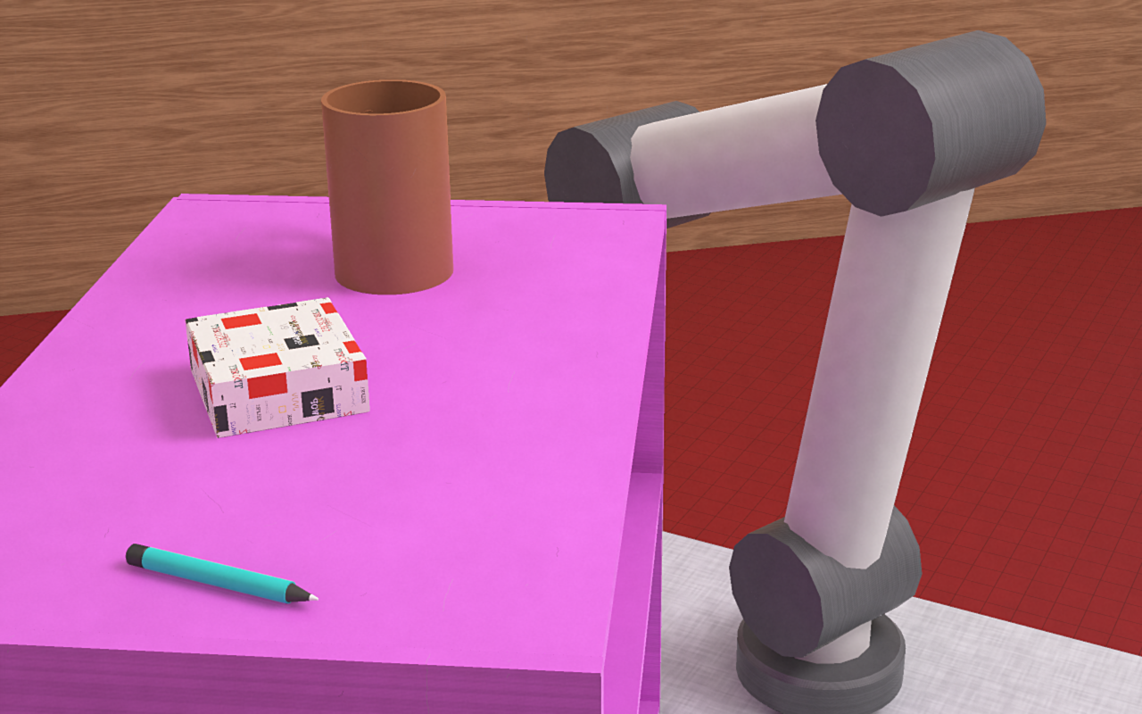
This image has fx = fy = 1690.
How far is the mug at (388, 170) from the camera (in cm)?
98.3
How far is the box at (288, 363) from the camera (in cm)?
83.0
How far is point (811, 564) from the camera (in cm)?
118.1
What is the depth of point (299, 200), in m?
1.10
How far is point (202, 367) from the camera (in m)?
0.81
